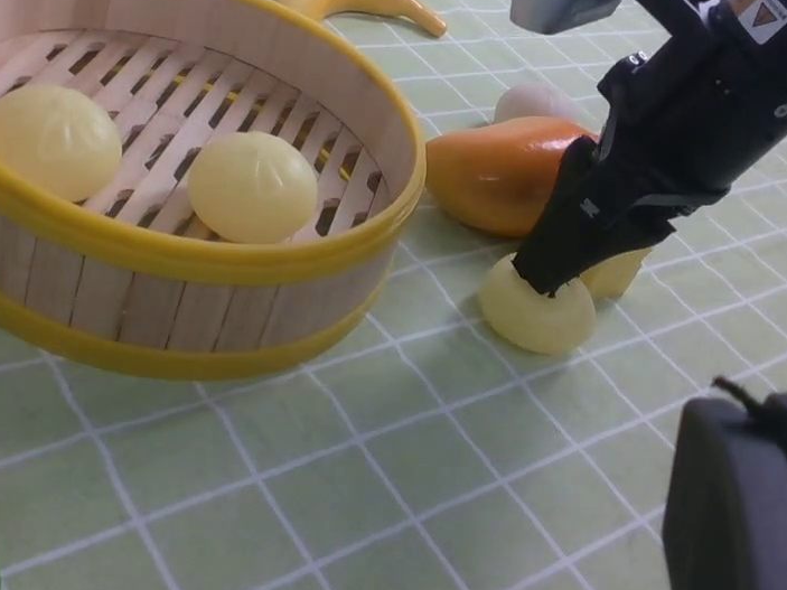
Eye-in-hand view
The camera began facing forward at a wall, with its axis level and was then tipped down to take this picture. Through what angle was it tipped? 37 degrees
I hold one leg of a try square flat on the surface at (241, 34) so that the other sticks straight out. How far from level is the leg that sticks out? 3 degrees
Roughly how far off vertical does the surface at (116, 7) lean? 1 degree
